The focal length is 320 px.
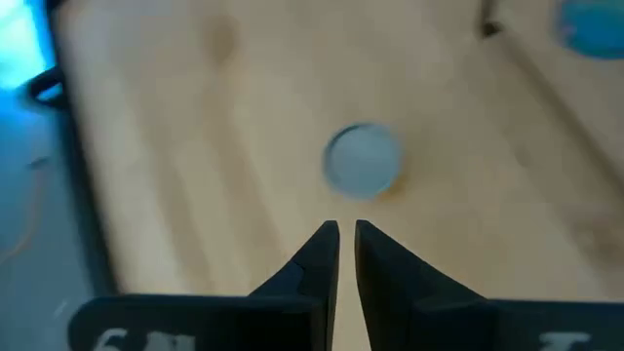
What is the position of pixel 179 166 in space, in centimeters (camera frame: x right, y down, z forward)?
(-17.4, -1.6, 40.4)

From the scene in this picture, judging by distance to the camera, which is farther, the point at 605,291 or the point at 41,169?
the point at 41,169

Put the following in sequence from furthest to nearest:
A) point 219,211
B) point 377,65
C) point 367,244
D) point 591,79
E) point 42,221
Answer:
1. point 42,221
2. point 219,211
3. point 377,65
4. point 591,79
5. point 367,244

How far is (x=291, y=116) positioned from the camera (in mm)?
354

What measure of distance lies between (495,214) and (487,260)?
0.041 meters

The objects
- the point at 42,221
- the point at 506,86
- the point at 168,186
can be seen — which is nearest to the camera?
the point at 506,86

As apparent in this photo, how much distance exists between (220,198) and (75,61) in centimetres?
38.0

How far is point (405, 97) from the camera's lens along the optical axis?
0.310 m

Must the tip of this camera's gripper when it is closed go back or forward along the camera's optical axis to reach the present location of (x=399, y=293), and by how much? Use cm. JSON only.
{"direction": "back", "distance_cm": 4.7}

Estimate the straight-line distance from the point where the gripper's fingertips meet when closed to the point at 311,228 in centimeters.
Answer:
22.2

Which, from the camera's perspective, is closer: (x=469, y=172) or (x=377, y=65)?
(x=469, y=172)

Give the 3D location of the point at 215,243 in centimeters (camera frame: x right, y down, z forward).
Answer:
(-11.6, 7.6, 37.0)

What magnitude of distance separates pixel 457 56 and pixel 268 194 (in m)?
0.236

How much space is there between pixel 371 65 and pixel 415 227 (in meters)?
0.170

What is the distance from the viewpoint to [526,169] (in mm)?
264

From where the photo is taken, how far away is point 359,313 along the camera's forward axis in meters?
0.301

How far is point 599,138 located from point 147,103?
49.3 cm

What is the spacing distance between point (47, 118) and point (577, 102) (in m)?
0.676

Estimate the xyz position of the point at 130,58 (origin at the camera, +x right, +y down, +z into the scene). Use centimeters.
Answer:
(-27.5, -17.8, 46.5)

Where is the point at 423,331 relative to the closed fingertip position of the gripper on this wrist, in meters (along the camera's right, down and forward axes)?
(0.008, 0.007, -0.057)

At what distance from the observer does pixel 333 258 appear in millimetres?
77

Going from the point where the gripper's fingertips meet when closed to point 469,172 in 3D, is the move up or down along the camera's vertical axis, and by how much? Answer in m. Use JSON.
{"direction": "up", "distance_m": 0.025}

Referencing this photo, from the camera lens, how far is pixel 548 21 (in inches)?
9.19

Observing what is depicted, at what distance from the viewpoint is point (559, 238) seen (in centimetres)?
25.0

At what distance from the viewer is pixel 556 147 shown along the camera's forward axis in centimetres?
25.8

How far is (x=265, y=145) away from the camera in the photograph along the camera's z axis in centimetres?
36.2

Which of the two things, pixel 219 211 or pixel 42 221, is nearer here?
pixel 219 211
